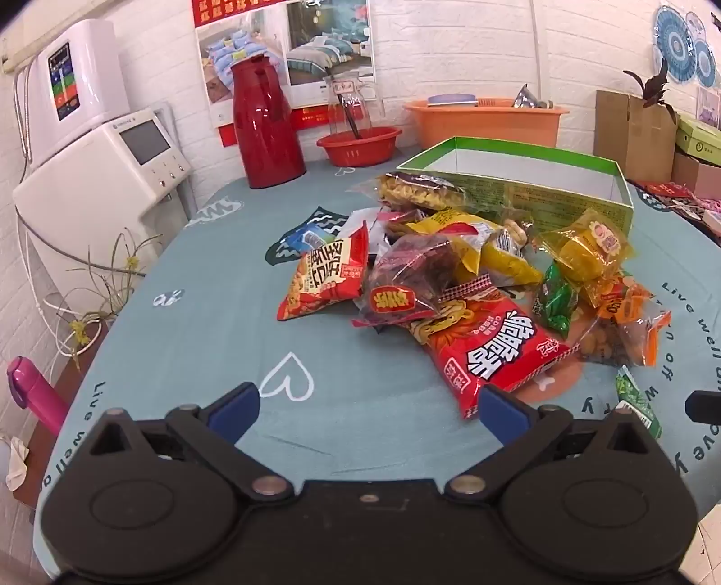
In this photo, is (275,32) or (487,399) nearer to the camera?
(487,399)

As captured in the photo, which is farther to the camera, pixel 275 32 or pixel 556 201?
pixel 275 32

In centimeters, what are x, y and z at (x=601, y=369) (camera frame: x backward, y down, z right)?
(-19.8, 4.4, 16.8)

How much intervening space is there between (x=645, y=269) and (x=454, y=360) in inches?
10.64

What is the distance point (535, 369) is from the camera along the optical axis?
0.607 feet

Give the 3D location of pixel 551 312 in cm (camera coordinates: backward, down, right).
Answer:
(-22.5, 0.4, 13.6)

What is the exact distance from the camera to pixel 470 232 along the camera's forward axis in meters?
0.221

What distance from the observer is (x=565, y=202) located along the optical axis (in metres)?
0.285

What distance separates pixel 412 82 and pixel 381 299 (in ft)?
2.286

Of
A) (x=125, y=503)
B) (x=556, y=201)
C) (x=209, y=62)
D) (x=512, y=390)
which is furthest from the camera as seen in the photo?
(x=209, y=62)

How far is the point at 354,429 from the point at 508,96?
2.868ft

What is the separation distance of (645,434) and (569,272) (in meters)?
0.186

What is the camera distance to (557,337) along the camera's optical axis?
22.5 centimetres

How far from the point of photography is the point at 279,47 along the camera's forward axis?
1.841 ft

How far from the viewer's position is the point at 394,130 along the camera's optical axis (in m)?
0.667

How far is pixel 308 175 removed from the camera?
667 mm

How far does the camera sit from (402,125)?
730 millimetres

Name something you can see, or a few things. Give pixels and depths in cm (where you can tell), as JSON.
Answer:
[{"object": "pink bottle", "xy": [34, 396]}, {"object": "red noodle bag", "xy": [491, 356], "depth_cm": 19.5}]
